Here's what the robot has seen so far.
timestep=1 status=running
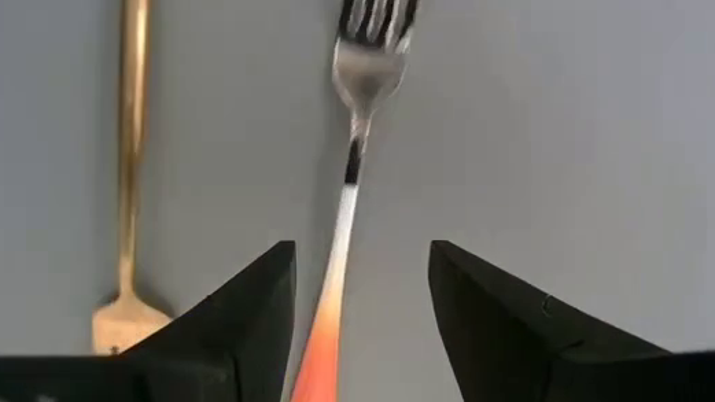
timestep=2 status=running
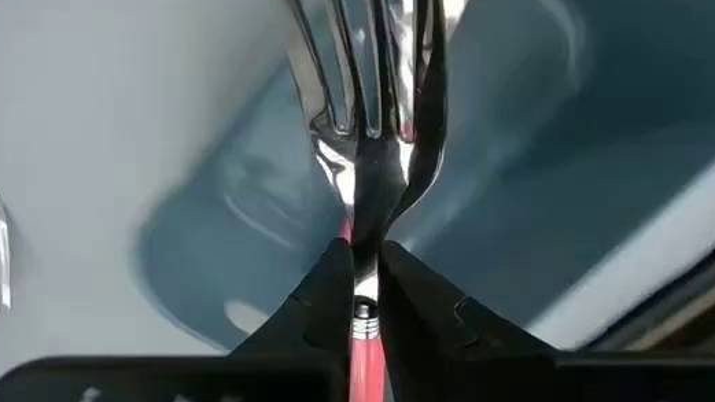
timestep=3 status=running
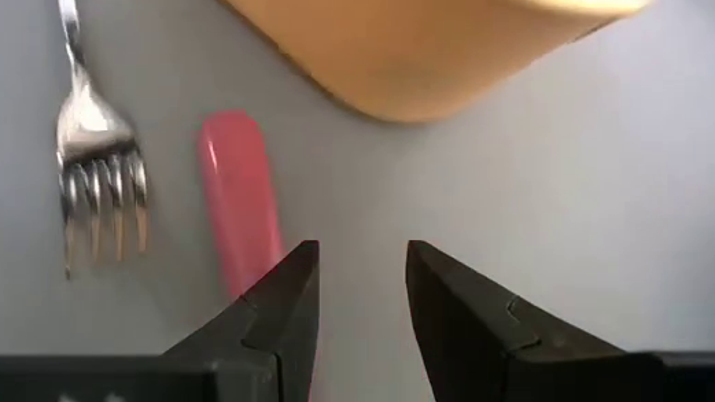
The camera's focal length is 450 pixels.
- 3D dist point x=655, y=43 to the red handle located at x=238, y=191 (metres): 0.192
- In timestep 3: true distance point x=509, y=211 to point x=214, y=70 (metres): 0.109
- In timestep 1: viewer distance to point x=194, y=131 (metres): 0.133
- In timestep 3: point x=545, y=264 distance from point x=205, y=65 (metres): 0.130
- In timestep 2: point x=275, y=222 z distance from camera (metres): 0.237
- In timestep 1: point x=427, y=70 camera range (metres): 0.136
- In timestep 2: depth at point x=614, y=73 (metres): 0.206
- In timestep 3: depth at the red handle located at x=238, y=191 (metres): 0.125
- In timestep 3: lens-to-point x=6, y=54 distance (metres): 0.123
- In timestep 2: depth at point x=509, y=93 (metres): 0.225
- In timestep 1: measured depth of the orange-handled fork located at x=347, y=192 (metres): 0.140
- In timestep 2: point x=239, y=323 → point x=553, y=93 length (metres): 0.212
